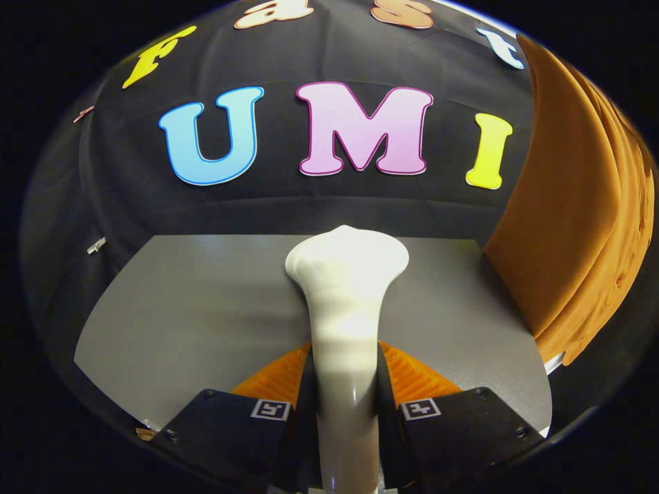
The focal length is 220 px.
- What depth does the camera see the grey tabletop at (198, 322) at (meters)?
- 0.173 m
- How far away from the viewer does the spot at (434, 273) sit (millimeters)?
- 221 mm
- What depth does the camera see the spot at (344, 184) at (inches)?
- 24.1 in
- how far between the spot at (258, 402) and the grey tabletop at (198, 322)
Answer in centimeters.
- 14.8 cm
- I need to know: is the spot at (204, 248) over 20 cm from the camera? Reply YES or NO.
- YES
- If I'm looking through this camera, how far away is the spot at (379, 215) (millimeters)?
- 675 mm
